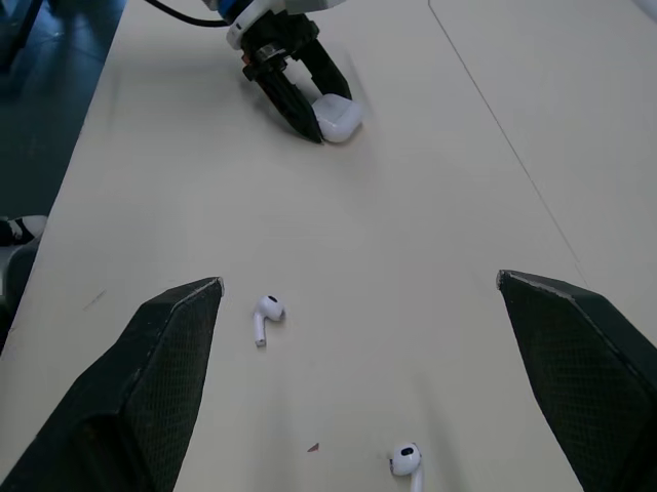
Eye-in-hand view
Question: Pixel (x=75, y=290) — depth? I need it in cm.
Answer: It's 25.3 cm away.

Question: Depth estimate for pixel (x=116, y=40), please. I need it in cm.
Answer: Roughly 40.0 cm from the viewpoint.

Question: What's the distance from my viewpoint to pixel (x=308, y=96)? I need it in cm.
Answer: The camera is 38.3 cm from pixel (x=308, y=96).

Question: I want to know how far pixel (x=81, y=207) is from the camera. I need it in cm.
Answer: Its depth is about 29.0 cm.

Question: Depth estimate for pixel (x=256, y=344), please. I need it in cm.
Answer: I'd say 24.0 cm.

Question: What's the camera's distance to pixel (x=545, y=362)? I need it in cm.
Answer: 8.1 cm or so.

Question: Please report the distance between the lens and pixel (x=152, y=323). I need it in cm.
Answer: It's 7.0 cm away.

